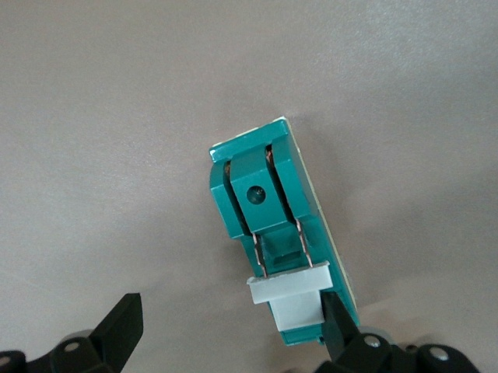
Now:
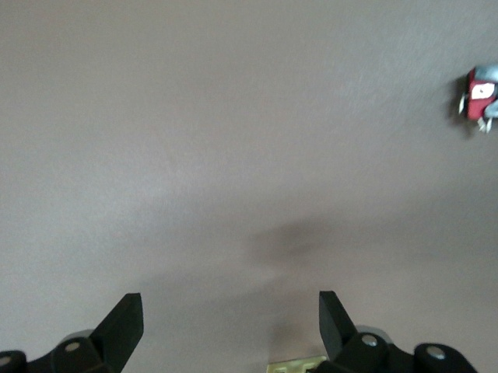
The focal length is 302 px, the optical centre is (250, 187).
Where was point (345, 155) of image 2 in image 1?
out of view
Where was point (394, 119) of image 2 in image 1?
out of view
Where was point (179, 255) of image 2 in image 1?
[99, 16]
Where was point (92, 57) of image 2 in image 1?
out of view
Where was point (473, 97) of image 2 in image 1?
out of view
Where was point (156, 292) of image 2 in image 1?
[78, 75]
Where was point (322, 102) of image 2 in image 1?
out of view
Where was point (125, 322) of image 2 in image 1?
on the gripper
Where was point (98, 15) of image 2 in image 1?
out of view
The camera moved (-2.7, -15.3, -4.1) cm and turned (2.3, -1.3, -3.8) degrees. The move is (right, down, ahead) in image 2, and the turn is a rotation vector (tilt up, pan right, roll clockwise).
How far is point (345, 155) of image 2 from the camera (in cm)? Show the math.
Same point in image 1: out of view, so can't triangulate
Depth by eye ≈ 19.5 cm
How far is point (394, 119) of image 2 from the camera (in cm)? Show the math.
Same point in image 1: out of view, so can't triangulate
Depth by eye ≈ 18.6 cm
